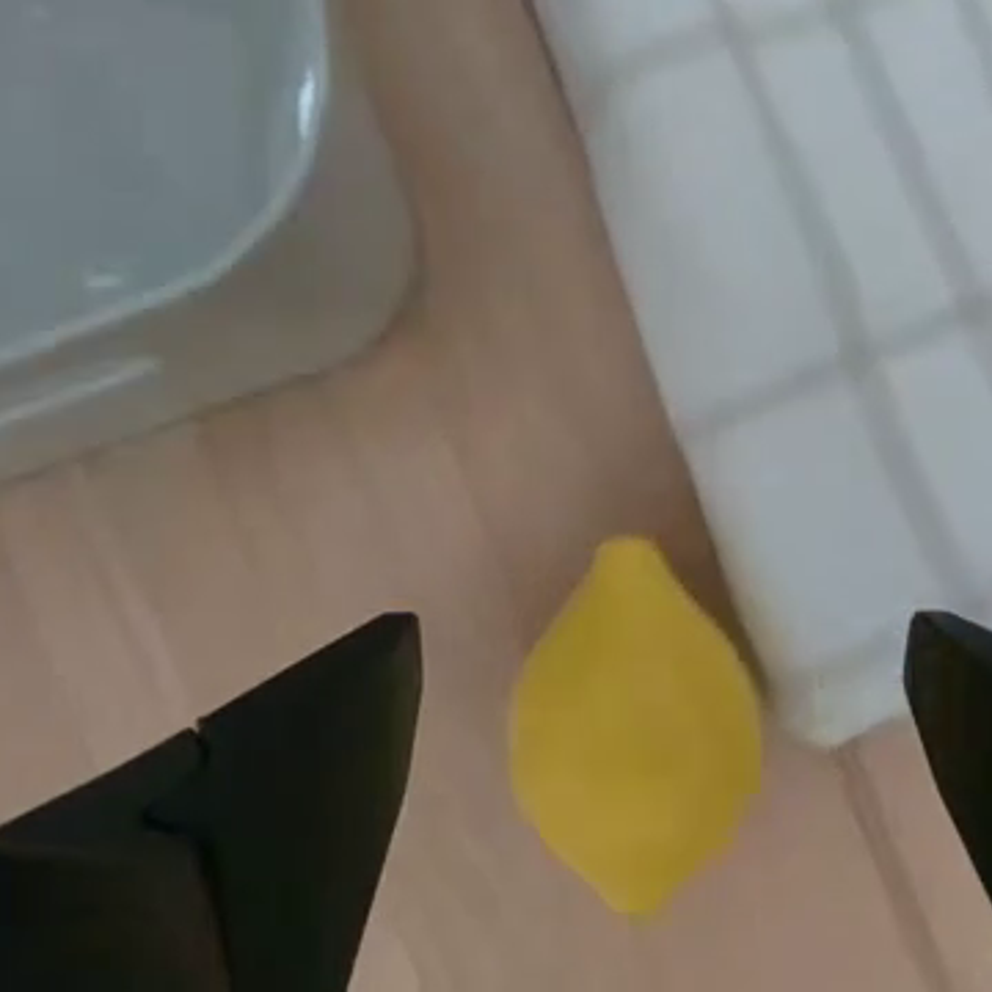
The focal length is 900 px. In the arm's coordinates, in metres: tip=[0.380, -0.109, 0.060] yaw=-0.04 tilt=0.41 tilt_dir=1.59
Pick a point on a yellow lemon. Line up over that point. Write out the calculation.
Yellow lemon: at (635, 723)
Where the gripper would land: (659, 634)
Error right in the picture ≈ -0.004 m
Error up in the picture ≈ -0.014 m
Picture right, in the arm's axes = (cos(yaw), sin(yaw)) = (cos(-0.04), sin(-0.04)) = (0.999, -0.040)
Picture up, in the arm's axes = (-sin(yaw), cos(yaw)) = (0.040, 0.999)
Move = error right × picture right + error up × picture up = -0.004 × (0.999, -0.040) + (-0.014) × (0.040, 0.999) = (-0.005, -0.014) m
New position = tip + move = (0.380, -0.109) + (-0.005, -0.014) = (0.375, -0.123) m
Length of the move = √((-0.005)² + (-0.014)²) = 0.015 m
Already lined up (within 0.02 m)? 0.015 < 0.02, so yes
